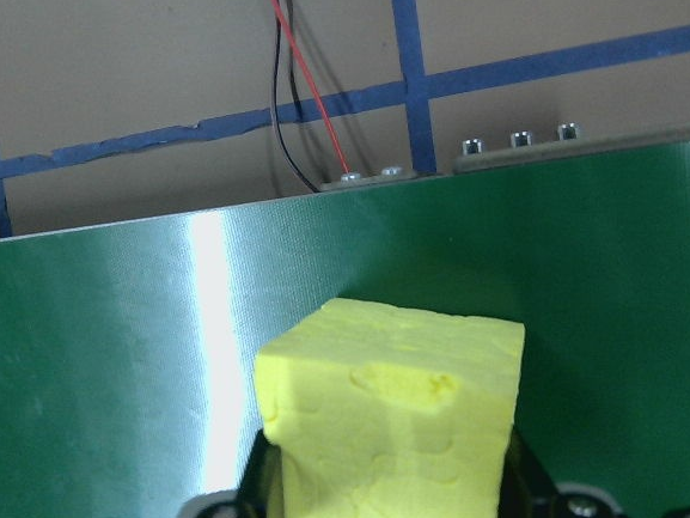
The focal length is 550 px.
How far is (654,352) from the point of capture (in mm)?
161

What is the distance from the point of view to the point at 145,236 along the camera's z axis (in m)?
0.203

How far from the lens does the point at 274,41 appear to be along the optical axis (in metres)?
0.254

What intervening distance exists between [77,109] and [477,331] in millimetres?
241

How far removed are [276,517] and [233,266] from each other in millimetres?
87

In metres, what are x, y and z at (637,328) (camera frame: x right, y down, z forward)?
(0.086, 0.020, 0.161)

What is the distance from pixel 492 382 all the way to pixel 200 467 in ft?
0.426

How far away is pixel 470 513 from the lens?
0.434 feet

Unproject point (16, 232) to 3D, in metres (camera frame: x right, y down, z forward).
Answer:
(-0.185, -0.015, 0.310)

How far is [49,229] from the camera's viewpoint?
11.95 inches

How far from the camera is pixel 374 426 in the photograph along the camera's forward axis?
0.438ft

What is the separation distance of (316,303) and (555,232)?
0.261ft

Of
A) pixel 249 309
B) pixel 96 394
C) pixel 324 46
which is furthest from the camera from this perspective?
pixel 324 46

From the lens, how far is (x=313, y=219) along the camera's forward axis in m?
0.184

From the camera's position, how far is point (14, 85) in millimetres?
298

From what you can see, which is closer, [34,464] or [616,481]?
[616,481]

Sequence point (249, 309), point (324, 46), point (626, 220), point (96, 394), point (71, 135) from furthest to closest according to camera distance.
point (71, 135), point (324, 46), point (96, 394), point (249, 309), point (626, 220)

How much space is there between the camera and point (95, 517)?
22.5 centimetres

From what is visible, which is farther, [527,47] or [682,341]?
[527,47]

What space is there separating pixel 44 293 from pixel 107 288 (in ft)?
0.097

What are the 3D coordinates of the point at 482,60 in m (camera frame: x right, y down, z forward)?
(0.057, -0.083, 0.229)

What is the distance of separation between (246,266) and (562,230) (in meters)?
0.104
